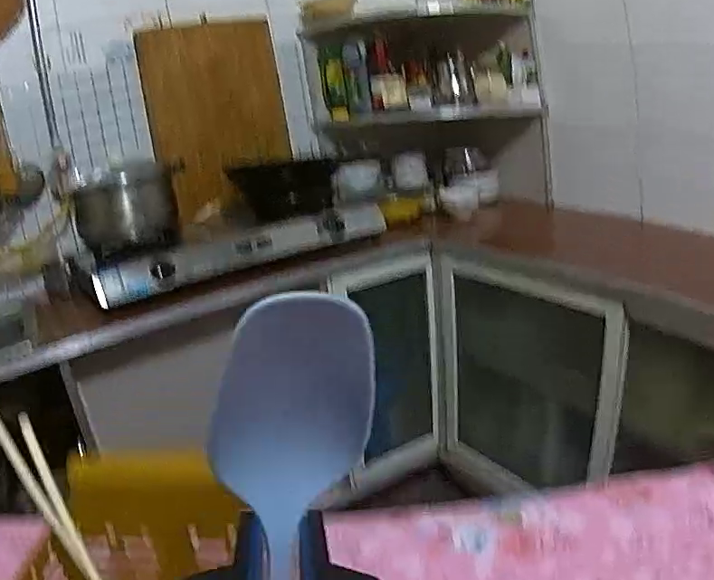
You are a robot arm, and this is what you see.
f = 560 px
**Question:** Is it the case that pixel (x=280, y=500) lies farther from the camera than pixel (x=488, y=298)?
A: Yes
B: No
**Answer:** B

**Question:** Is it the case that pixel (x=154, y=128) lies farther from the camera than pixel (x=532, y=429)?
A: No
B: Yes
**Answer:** B

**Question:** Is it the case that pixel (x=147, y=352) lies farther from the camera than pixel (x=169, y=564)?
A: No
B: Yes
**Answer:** B

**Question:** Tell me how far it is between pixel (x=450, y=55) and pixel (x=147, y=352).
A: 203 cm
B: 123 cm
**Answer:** B

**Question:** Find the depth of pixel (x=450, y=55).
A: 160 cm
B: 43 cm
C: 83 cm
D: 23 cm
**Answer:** A

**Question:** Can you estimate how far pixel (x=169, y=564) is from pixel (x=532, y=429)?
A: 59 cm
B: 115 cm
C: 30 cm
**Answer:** B

